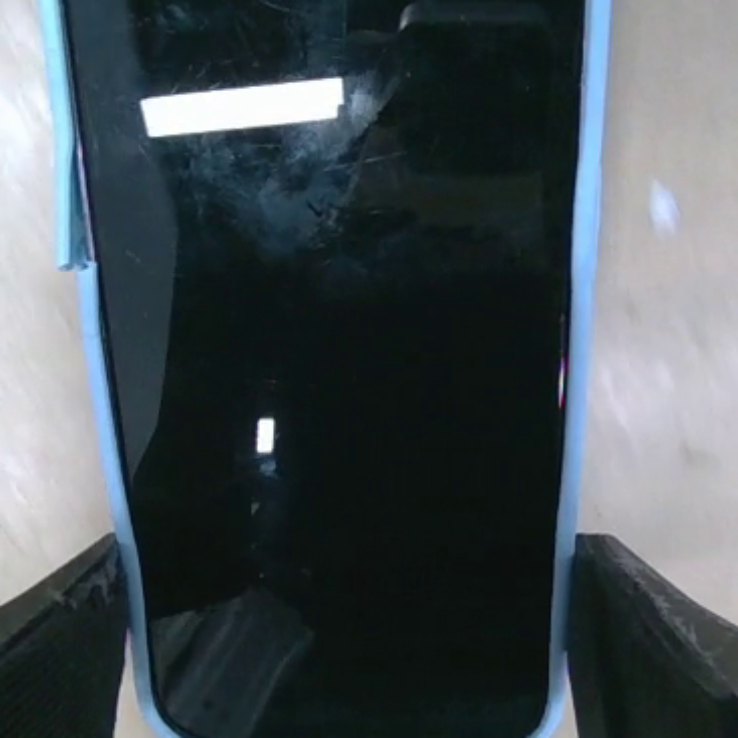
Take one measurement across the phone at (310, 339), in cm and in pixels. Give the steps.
Physical size ≈ 7.1 cm
Endpoints: (87, 339), (588, 339)
Apparent size = 588 − 87 = 501 px
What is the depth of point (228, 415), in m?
0.124
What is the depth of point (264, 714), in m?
0.143
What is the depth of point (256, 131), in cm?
11.3
